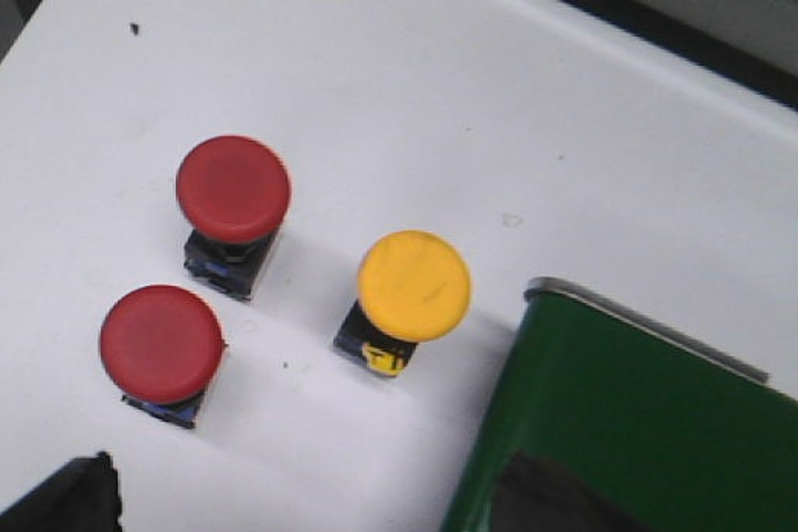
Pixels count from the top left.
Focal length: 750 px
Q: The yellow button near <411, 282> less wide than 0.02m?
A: no
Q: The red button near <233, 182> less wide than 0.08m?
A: yes
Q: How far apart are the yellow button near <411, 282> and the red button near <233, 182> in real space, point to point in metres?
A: 0.068m
